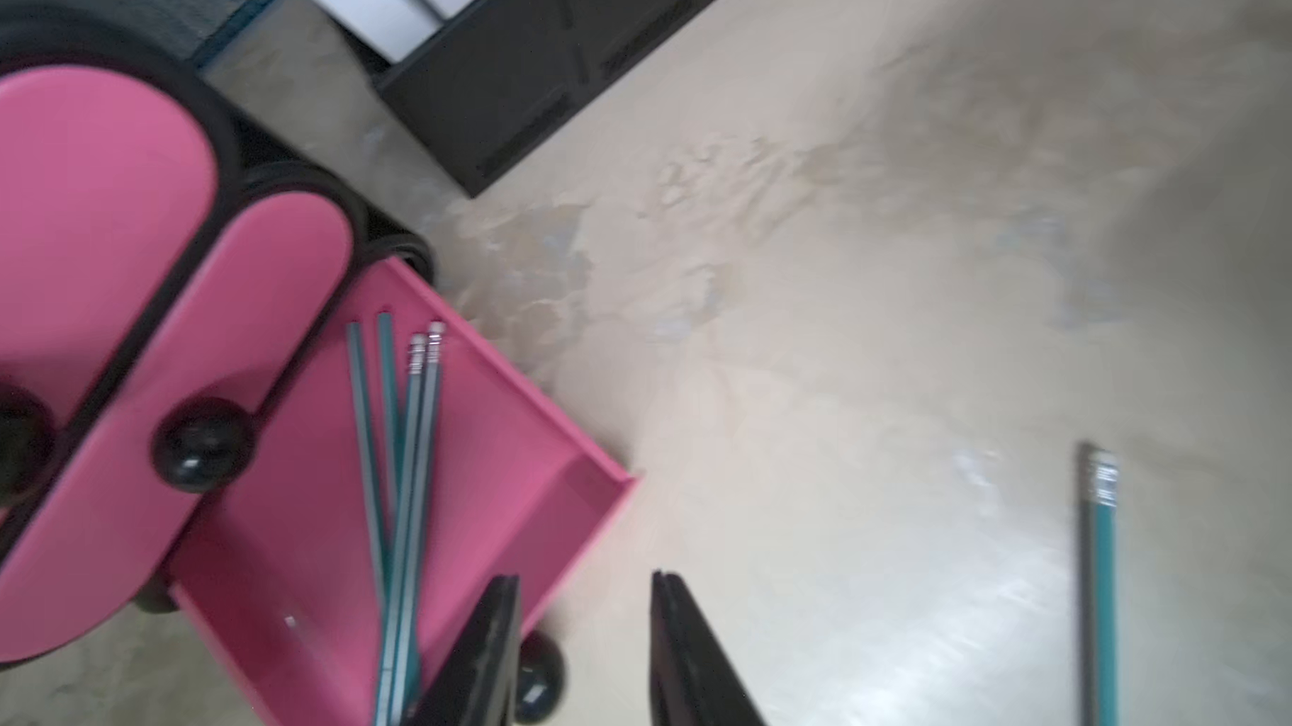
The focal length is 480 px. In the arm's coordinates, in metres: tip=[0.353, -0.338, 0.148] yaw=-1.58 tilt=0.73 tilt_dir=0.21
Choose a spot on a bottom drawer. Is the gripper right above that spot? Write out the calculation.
Bottom drawer: at (268, 573)
Where the gripper would land: (648, 521)
Error right in the picture: about -0.182 m
Error up in the picture: about -0.025 m
Picture right, in the arm's axes = (cos(yaw), sin(yaw)) = (cos(-1.58), sin(-1.58)) = (-0.009, -1.000)
Picture up, in the arm's axes = (-sin(yaw), cos(yaw)) = (1.000, -0.009)
Move = error right * picture right + error up * picture up = -0.182 * (-0.009, -1.000) + (-0.025) * (1.000, -0.009) = (-0.023, 0.182) m
Target = tip + move = (0.353, -0.338) + (-0.023, 0.182) = (0.330, -0.156) m
Length of the move = sqrt((-0.023)^2 + 0.182^2) = 0.183 m
Lined up (within 0.02 m)? 0.183 >= 0.02, so no
